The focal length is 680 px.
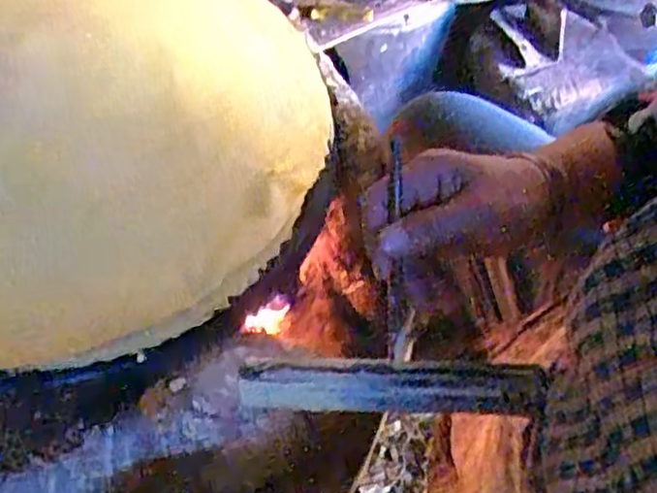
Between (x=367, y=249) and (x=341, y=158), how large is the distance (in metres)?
0.097

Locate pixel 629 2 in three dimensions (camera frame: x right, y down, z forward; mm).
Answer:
(447, -362, 1005)

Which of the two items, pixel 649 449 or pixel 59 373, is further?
pixel 59 373

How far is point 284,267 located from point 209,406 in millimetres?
133

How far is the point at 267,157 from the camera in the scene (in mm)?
629

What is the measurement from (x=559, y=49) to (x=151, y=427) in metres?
0.799

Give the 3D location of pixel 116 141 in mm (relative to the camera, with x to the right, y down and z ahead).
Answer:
(-193, -96, 616)

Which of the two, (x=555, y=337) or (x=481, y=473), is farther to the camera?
(x=555, y=337)

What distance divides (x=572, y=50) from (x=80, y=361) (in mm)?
822

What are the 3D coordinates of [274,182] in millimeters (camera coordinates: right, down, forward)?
(-50, -59, 624)

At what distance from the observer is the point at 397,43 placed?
1.006 metres

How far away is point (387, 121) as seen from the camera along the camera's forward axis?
1079 mm

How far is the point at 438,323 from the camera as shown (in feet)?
2.293

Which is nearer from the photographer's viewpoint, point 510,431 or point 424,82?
point 510,431

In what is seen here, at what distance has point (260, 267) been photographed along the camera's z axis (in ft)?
1.890

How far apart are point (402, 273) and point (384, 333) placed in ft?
0.216

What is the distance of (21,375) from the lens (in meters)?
0.488

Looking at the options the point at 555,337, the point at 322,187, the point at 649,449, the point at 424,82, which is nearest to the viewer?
the point at 649,449

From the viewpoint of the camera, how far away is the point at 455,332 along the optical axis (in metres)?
0.695

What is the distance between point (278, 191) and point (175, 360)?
0.186 m

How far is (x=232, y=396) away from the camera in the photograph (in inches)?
21.27

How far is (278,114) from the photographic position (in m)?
0.666

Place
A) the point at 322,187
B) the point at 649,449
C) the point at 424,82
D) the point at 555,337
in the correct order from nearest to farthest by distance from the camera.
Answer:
the point at 649,449 → the point at 555,337 → the point at 322,187 → the point at 424,82
